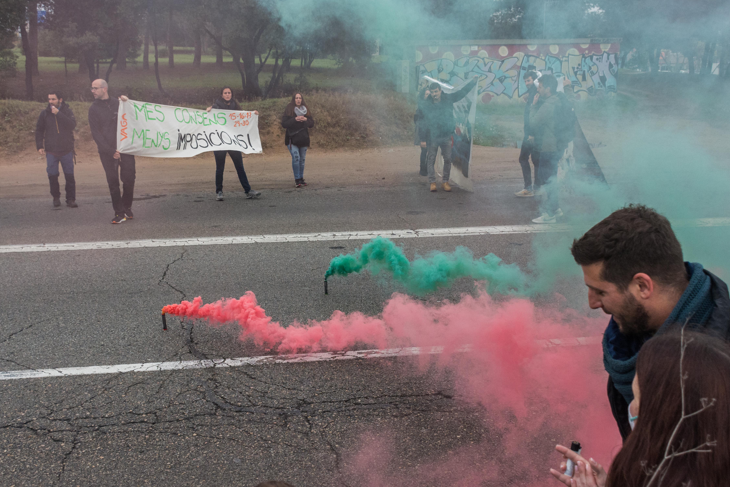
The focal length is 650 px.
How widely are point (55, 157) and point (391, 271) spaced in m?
6.23

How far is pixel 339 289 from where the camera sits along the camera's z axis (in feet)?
19.6

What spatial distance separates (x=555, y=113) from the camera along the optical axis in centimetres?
910

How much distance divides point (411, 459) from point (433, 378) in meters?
0.93

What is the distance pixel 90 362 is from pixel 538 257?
14.3ft

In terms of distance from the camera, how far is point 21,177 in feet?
41.1

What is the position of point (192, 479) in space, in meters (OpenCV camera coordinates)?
(-0.86, 1.18, 3.21)

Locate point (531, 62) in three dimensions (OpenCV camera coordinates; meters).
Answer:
(4.22, -4.59, 16.68)

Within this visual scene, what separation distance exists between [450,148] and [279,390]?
24.5ft

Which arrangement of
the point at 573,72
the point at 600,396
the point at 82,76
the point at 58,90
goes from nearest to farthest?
the point at 600,396, the point at 573,72, the point at 58,90, the point at 82,76

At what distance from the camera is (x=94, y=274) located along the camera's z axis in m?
6.45

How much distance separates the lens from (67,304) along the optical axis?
18.6 feet

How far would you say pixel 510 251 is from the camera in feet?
23.5

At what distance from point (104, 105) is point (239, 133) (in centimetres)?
250

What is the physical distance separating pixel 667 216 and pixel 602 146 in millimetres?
5117

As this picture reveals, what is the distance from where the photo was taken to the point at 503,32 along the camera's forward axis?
12.9 m

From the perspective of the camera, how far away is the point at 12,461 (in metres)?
3.37

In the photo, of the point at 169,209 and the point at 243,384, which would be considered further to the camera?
the point at 169,209

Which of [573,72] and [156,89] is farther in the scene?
[156,89]

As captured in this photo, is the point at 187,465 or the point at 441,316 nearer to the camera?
the point at 187,465

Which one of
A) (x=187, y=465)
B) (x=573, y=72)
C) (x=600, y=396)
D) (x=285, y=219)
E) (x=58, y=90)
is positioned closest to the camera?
(x=187, y=465)

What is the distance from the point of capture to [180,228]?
8355 mm

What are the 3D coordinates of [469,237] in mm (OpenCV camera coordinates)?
(1257, -74, 7831)
